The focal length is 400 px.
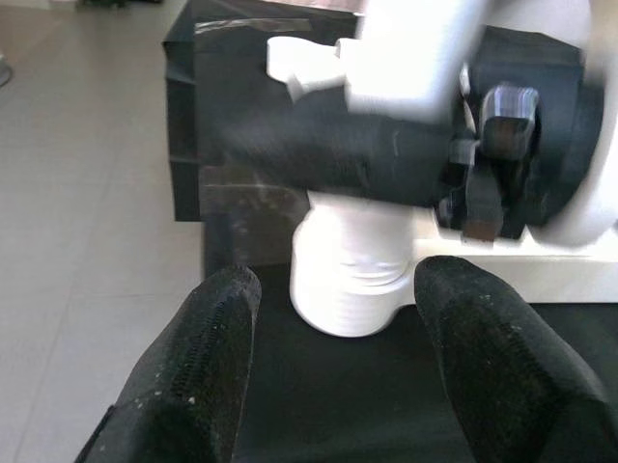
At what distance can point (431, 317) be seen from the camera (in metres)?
0.092

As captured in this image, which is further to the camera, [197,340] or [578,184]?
[578,184]

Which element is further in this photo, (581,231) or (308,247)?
(308,247)

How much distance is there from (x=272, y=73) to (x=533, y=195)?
1.379 ft

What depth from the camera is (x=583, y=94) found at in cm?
9.3

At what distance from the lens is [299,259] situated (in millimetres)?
200

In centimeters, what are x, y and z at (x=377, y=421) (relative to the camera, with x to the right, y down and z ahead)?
(3.0, 8.9, 18.1)

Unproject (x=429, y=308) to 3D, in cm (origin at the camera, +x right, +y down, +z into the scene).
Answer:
(2.8, 1.8, 9.2)

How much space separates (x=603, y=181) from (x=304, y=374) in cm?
14.9

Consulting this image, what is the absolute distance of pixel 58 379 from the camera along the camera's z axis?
0.856 meters

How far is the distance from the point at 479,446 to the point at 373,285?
0.118m

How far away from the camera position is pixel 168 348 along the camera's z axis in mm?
65

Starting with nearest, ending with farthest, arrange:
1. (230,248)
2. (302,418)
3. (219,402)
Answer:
(219,402)
(302,418)
(230,248)

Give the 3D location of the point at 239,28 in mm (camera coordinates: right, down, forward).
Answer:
(-107, -303, 582)

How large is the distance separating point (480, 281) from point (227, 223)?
0.202 metres

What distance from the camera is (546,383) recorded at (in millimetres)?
57

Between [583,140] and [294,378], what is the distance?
154 millimetres

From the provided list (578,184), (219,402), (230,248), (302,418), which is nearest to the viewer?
(219,402)

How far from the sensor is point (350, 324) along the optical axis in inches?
8.01

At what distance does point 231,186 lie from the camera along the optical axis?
11.26 inches

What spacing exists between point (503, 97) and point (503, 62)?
0.48 inches

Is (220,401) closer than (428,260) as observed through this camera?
Yes

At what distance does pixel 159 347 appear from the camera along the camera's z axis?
0.066m
